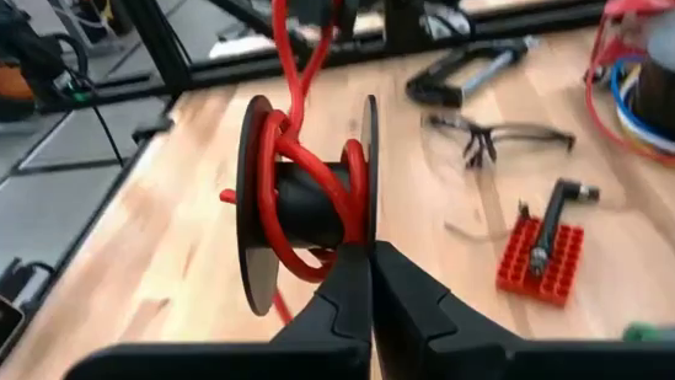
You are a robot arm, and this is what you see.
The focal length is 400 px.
Prompt: What's the camera's distance to the point at [55, 319]? (Unit: inches)
Response: 13.6

Prompt: Please identify which of the small black spool at [253, 224] and the red brick at [563, 267] is nearest the camera.
Response: small black spool

Prompt: Camera-to-point at [636, 294] range? (Unit: inches)
Response: 10.5

Prompt: Who's closer to the camera, the point at [494, 319] or the point at [25, 308]?
Response: point at [494, 319]

Prompt: What's the distance between the small black spool at [253, 224] and the red brick at [563, 267]? (Unit: inches)
Response: 9.4

Prompt: How far does the point at [10, 258] lie from the point of view of this shot? (Unit: inches)
Response: 65.5

